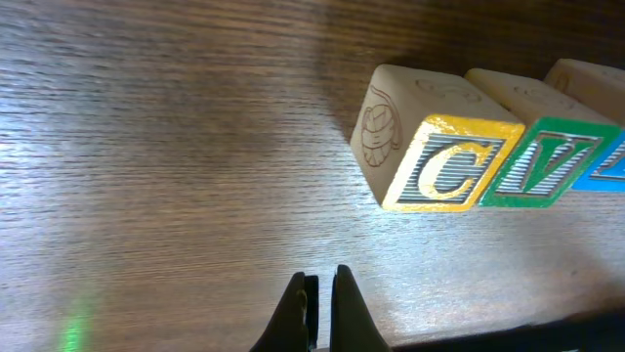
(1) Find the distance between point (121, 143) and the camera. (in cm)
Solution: It's roughly 9 centimetres from the lens.
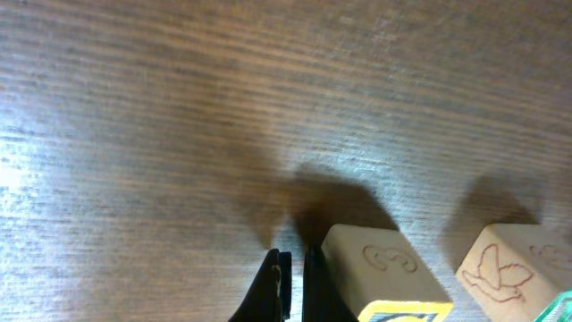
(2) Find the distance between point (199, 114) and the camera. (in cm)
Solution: It's roughly 7 centimetres from the lens.
